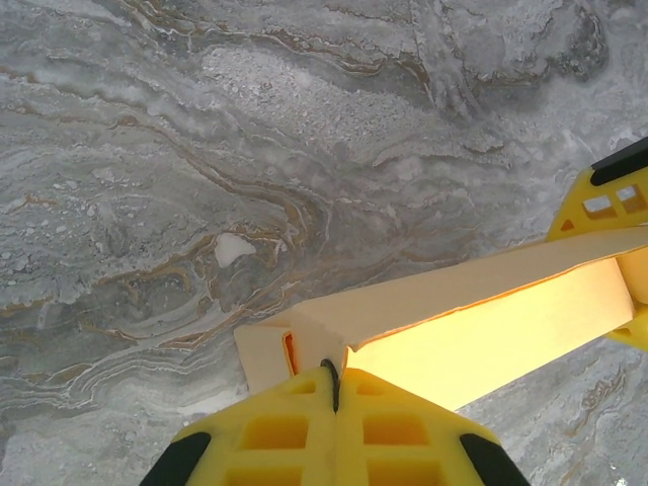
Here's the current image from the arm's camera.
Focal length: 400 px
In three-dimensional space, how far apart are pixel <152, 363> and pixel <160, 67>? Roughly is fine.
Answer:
17 centimeters.
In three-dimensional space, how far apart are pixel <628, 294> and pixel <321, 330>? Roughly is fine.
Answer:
14 centimeters.
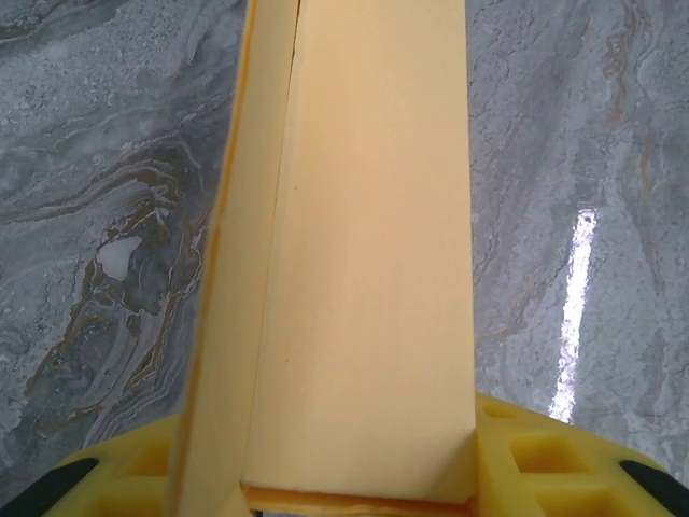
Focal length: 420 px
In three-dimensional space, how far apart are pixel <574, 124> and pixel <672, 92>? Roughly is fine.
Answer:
5 centimeters.
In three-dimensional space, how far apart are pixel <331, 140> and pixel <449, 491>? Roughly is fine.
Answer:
6 centimeters.
